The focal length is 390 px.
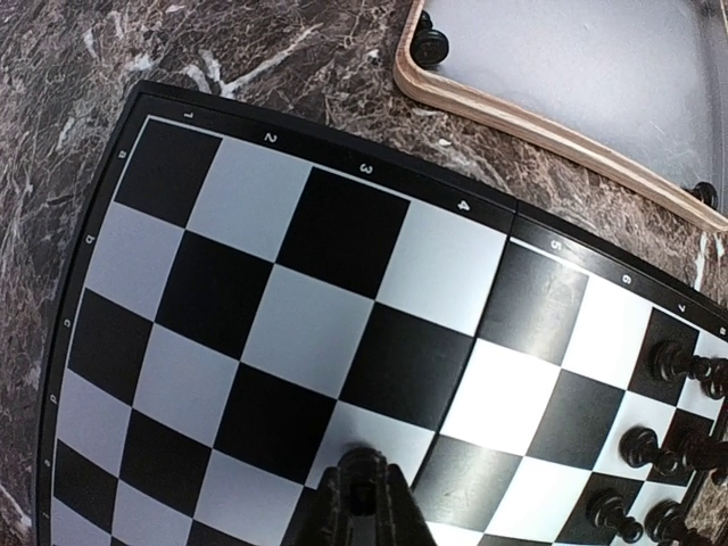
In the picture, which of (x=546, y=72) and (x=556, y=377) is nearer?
(x=556, y=377)

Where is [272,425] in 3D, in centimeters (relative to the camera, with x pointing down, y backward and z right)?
(4.6, -11.2, -2.5)

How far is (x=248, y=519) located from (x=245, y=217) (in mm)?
100

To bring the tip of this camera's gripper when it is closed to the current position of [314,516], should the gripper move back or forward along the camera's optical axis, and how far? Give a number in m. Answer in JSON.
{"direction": "back", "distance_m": 0.026}

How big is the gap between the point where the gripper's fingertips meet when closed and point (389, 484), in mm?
17

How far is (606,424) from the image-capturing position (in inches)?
4.35

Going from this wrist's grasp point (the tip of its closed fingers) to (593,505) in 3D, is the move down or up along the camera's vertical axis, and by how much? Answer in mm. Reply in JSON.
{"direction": "down", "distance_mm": 31}

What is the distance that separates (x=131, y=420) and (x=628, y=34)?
0.883 ft

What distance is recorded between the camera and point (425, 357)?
4.43 inches

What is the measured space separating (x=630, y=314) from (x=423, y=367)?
0.08m

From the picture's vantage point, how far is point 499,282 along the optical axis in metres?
0.11

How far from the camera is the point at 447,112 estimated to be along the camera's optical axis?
0.13 meters

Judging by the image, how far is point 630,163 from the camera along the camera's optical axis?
118 millimetres

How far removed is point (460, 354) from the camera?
0.369 feet

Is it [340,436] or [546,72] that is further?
[546,72]

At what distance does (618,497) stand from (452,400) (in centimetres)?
8.0

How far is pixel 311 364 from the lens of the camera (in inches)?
4.43

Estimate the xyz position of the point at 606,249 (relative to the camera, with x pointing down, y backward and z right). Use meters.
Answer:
(-0.008, -0.114, 0.086)

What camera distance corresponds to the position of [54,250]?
13.2 cm

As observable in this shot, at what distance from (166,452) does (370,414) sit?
2.77 inches

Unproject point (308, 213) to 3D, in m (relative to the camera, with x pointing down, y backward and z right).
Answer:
(-0.018, -0.115, -0.014)

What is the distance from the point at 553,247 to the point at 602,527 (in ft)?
0.37

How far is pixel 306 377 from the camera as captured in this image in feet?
0.37

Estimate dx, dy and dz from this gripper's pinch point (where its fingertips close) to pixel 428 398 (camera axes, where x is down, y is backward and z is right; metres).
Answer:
(-0.017, -0.019, 0.020)
